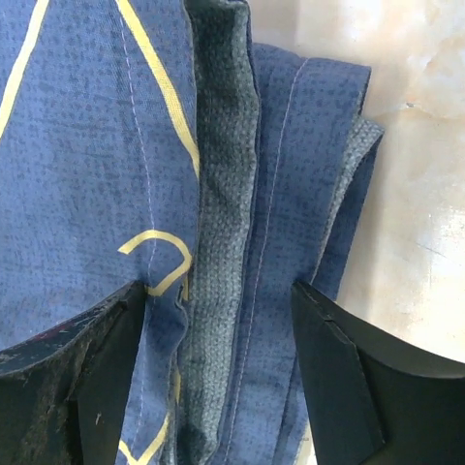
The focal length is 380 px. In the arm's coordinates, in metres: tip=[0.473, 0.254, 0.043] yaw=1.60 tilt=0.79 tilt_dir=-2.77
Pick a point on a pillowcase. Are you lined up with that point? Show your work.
Pillowcase: pixel (63, 145)
Where the gripper would land if lowered vertically: (218, 287)
Offset right in the picture ~ -0.047 m
Offset up in the picture ~ 0.053 m
Picture right, in the arm's axes = (cos(yaw), sin(yaw)) = (cos(1.60), sin(1.60)) = (-0.029, 1.000)
Picture up, in the arm's axes = (-sin(yaw), cos(yaw)) = (-1.000, -0.029)
Move = offset right * picture right + offset up * picture up = -0.047 * (-0.029, 1.000) + 0.053 * (-1.000, -0.029) = (-0.052, -0.049) m
Goal = tip + move = (0.473, 0.254) + (-0.052, -0.049) = (0.421, 0.205) m
Distance to move = sqrt((-0.052)**2 + (-0.049)**2) = 0.071 m
Lined up (within 0.02 m)? 0.071 >= 0.02, so no
